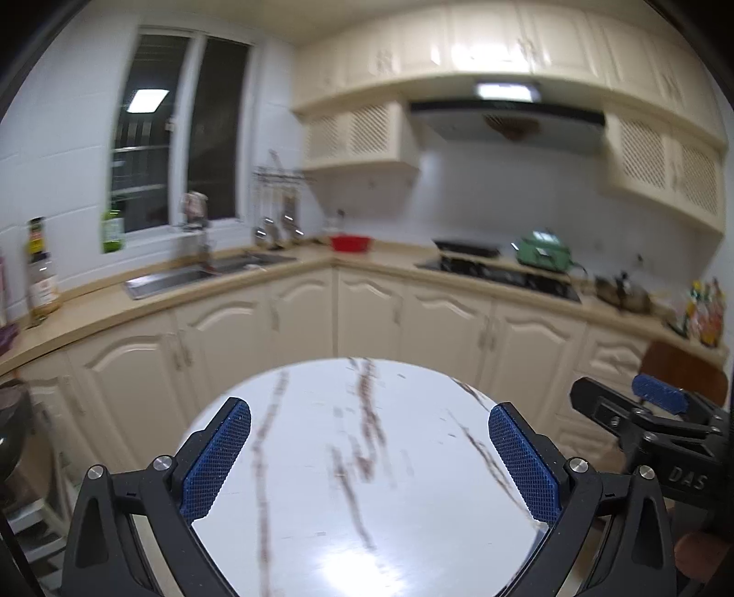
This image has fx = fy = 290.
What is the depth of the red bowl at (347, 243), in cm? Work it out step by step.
True size ~ 23.1 cm
Edge pixels: (331, 242), (370, 244)
Size in pixels = sqrt((370 - 331)**2 + (244 - 242)**2) = 39 px
Distance from the camera = focal length * true size / size in pixels = 290 * 23.1 / 39 = 171.8 cm
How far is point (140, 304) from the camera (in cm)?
78.5
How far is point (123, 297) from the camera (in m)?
0.82
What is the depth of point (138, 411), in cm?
82.6
